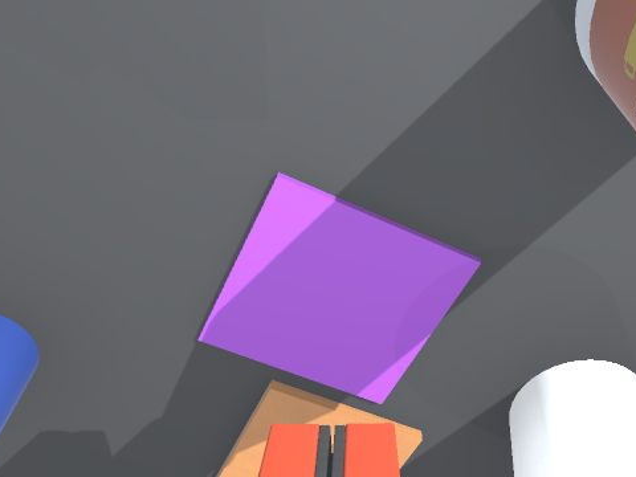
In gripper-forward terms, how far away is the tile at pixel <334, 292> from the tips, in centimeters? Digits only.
9.9

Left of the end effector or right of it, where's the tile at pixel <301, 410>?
left

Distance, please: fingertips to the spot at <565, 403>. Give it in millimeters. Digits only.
130

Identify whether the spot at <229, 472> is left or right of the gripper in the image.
left

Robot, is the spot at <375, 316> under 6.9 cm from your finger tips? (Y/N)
N

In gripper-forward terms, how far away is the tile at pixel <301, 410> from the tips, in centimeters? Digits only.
9.7

